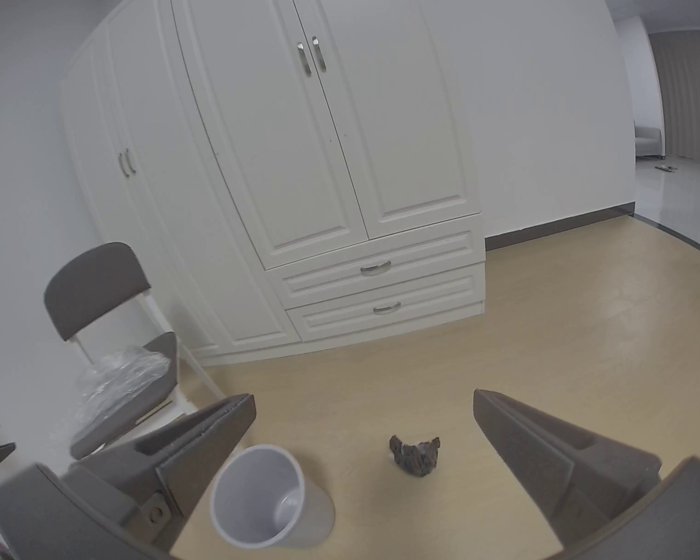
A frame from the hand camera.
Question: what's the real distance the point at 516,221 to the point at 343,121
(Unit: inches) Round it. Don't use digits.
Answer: forty-eight inches

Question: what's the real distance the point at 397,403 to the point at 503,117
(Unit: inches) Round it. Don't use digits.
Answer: fifty-seven inches

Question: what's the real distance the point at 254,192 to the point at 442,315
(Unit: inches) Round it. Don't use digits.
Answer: thirty-three inches

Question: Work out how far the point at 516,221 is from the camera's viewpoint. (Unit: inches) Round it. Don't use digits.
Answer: forty-nine inches

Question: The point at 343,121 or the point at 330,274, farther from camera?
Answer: the point at 330,274

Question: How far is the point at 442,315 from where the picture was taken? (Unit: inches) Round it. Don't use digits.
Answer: thirty-six inches

